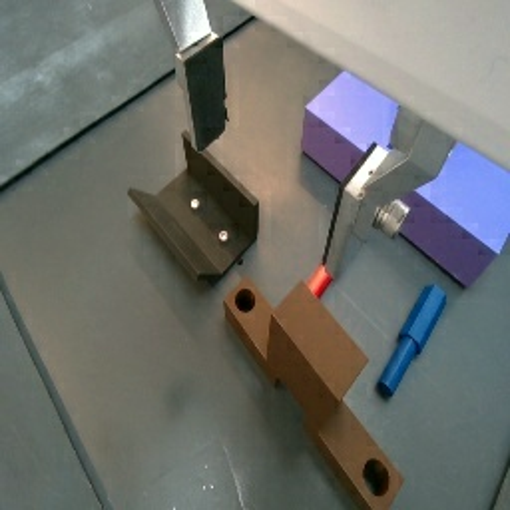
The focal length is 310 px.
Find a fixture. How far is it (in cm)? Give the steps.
Pixel: (196, 216)
Endpoints: (169, 184), (242, 255)
Size in pixels = √((242 − 169)² + (255 − 184)²) = 102 px
Actual size ≈ 12.0 cm
Depth = focal length × actual size ÷ size in pixels = 310 × 12.0 ÷ 102 = 36.5 cm
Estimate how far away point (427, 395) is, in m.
0.284
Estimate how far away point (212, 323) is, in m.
0.315
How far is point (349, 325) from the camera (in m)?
0.313
